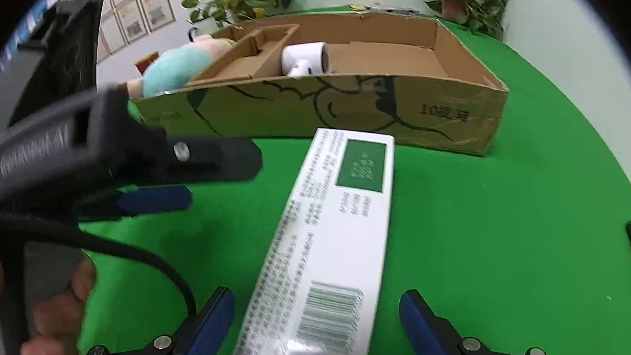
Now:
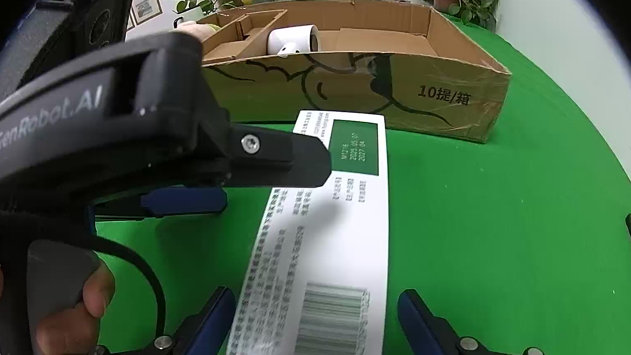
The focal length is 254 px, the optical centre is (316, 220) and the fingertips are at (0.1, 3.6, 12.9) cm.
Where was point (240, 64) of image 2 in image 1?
[256, 84]
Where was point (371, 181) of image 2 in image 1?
[375, 197]
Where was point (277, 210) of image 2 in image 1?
[292, 219]
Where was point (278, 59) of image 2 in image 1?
[292, 80]
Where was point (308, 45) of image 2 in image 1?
[319, 63]
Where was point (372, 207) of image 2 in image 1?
[373, 219]
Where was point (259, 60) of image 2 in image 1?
[274, 81]
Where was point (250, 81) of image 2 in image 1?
[267, 100]
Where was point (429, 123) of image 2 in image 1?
[432, 138]
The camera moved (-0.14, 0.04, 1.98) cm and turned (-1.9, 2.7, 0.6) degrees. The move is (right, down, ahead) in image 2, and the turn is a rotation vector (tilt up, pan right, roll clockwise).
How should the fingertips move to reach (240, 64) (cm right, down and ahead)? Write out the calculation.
In image 1: (256, 84)
Lens distortion: too large to triangulate
Depth by eye ~ 17.2 cm
Right of the camera ~ -6.2 cm
Down from the camera ~ -12.7 cm
Offset = (right, down, depth) - fingertips = (-6.2, -12.7, 17.2) - (0.1, 3.6, 12.9) = (-6.3, -16.3, 4.3) cm
Between the fingers? no
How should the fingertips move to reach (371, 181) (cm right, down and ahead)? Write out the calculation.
In image 1: (375, 197)
Lens distortion: small
Corrected for the turn = (375, 197) rotated by (1.9, -2.7, -0.6) degrees = (362, 188)
Parallax in x = 362 - 371 = -9 px, too small to triangulate
Depth by eye ~ 12.5 cm
Right of the camera = (x - centre x) * depth / focal length = (371 - 316) * 12.5 / 254 = 2.7 cm
Down from the camera = (y - centre y) * depth / focal length = (181 - 220) * 12.5 / 254 = -1.9 cm
Offset = (right, down, depth) - fingertips = (2.7, -1.9, 12.5) - (0.1, 3.6, 12.9) = (2.6, -5.5, -0.4) cm
Between the fingers? no
